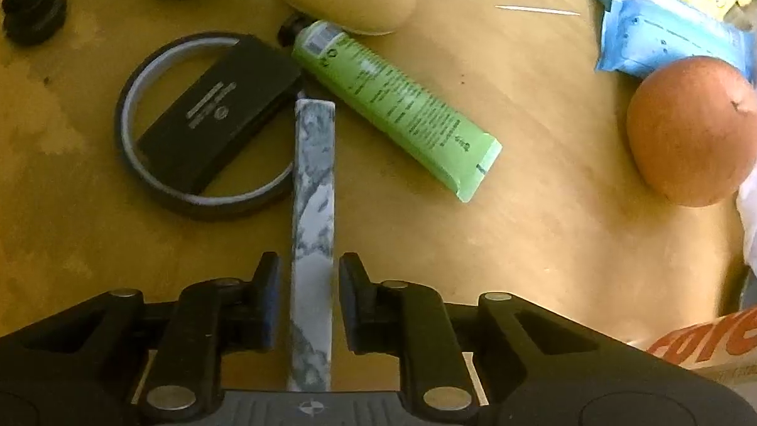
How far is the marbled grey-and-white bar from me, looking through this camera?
13.8 cm, roughly.
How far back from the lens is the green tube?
Somewhere near 19.3 cm.
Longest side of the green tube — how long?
Estimated 10.1 cm.
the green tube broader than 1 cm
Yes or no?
yes
